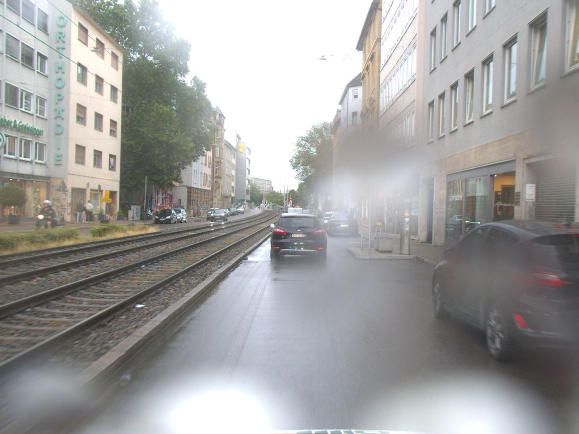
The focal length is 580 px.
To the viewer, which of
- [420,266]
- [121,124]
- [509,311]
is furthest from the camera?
[121,124]

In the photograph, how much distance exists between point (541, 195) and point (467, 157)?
19.9 ft

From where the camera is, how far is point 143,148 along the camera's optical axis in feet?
248

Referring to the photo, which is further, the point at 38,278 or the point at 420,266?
the point at 420,266

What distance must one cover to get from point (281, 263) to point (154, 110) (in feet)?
163

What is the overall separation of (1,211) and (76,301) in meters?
33.5

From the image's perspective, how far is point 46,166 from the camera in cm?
4666

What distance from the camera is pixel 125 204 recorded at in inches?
2975

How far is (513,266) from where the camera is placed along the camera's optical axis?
600 cm

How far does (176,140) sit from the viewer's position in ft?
209

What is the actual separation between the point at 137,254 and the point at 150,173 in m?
48.4

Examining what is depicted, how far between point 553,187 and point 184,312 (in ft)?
38.3

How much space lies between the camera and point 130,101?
63984 mm

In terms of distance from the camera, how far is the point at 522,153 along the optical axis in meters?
16.4

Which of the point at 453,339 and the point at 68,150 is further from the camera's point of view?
the point at 68,150

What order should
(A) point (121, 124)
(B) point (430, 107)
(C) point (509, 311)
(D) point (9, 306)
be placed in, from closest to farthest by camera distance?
(C) point (509, 311)
(D) point (9, 306)
(B) point (430, 107)
(A) point (121, 124)

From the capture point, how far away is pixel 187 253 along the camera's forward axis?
70.6 feet

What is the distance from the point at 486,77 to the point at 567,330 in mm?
16284

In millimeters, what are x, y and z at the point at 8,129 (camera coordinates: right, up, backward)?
(-19094, 5689, -40513)

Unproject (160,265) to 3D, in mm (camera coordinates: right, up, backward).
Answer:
(-3696, -1318, -16901)

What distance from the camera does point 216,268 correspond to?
15.6 meters

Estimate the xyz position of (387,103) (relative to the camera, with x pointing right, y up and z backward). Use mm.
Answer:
(6881, 7615, -40907)

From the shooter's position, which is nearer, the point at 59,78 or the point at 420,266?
the point at 420,266
